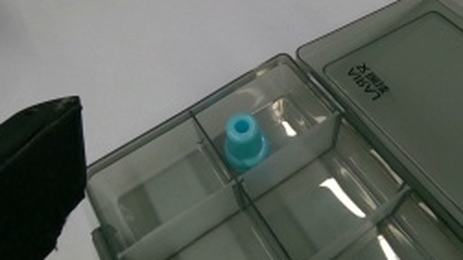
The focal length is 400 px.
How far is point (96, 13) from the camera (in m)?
0.326
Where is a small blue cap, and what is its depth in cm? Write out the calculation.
Position in the image: (244, 141)
Edges: (224, 152), (261, 131)
Apparent size = √((261 − 224)² + (152 − 131)²) = 43 px
True size ≈ 2.3 cm
Distance = focal length × true size ÷ apparent size = 400 × 2.3 ÷ 43 = 21.4 cm
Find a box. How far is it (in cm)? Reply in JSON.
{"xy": [218, 225], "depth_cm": 22.1}
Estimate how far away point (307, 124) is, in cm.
24.6
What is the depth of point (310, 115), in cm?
24.3
